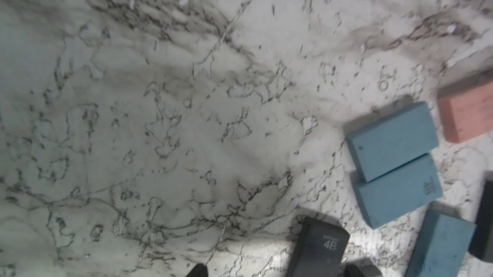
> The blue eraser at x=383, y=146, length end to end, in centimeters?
4.6
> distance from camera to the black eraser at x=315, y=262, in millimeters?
123
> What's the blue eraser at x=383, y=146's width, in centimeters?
2.6
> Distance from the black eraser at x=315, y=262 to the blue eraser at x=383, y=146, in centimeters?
6.8
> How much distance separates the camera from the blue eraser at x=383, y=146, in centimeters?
12.0
